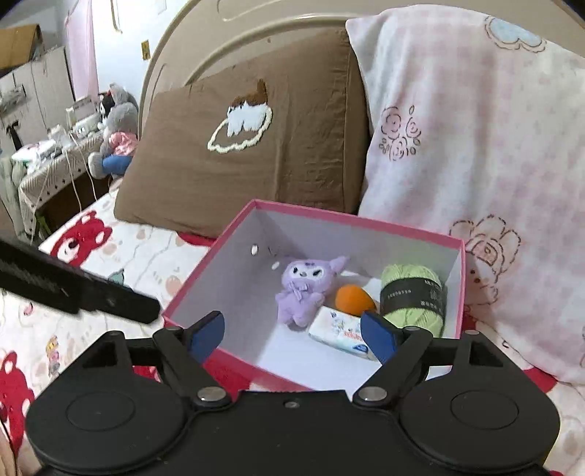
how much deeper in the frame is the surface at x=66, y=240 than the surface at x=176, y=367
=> about 53.0 cm
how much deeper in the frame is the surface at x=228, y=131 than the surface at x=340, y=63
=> about 12.2 cm
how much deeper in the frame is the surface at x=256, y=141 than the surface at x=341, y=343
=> about 8.5 cm
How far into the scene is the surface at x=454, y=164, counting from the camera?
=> about 25.2 cm
